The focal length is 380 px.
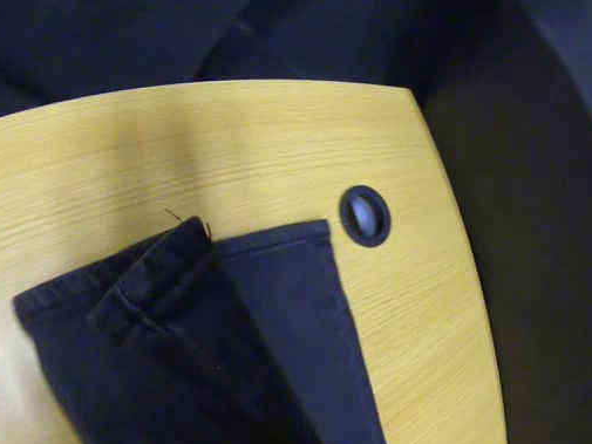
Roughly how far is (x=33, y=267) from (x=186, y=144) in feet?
0.435

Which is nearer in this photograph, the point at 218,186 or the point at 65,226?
the point at 65,226

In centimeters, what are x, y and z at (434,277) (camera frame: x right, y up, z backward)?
(13.5, -5.7, -34.5)

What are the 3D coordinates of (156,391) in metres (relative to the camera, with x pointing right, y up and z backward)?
(-0.083, -0.105, -0.183)

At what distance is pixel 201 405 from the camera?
0.625 ft

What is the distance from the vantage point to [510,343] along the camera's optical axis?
0.355 m

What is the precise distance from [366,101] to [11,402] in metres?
0.398

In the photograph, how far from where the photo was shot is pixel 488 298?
0.378 m

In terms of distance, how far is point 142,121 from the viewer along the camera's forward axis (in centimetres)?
23.4

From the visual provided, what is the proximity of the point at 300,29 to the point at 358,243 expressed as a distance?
0.389 metres

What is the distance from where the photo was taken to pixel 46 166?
19.4 cm

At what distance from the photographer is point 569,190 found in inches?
10.13

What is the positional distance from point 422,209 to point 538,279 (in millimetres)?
141

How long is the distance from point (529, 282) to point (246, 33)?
538 millimetres

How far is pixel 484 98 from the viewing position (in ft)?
1.034

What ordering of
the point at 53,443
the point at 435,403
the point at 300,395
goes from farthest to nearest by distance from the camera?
1. the point at 435,403
2. the point at 300,395
3. the point at 53,443

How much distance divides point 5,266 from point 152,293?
0.094m

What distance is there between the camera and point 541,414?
31.3 cm

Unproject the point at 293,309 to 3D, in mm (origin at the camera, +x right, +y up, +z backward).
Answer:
(-2, -67, -246)

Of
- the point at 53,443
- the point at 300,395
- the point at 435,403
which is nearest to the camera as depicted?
the point at 53,443

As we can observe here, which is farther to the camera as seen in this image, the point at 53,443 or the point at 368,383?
the point at 368,383

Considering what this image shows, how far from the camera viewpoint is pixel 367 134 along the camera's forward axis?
1.135 feet

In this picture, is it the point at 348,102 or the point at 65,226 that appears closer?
the point at 65,226
